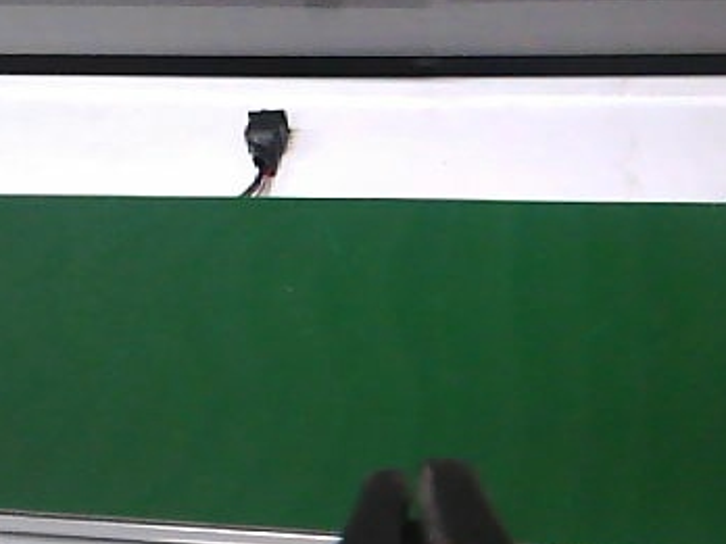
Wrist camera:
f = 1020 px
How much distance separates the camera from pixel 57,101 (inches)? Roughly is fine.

Close to 24 in.

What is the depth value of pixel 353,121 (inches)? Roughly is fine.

Approximately 22 in.

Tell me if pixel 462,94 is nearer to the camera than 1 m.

yes

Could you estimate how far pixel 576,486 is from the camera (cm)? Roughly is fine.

31 cm, roughly.

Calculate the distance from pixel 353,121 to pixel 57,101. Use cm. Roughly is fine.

Around 18 cm.

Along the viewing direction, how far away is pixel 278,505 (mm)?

Depth: 323 mm.

